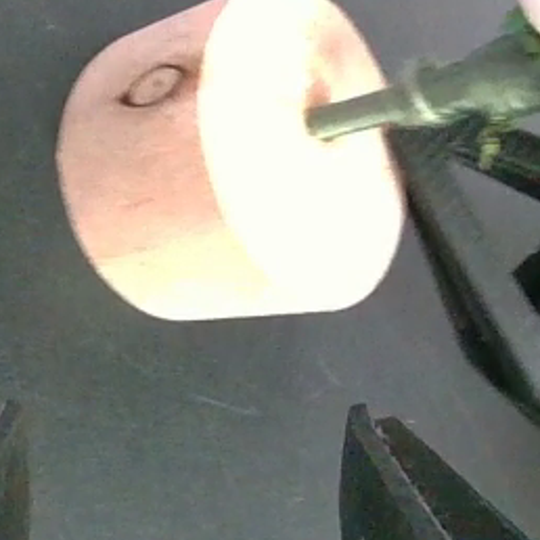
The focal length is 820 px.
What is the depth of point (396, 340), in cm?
30.2
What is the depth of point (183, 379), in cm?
22.1
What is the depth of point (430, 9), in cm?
37.0
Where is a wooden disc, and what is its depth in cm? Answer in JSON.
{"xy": [210, 210], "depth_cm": 18.0}
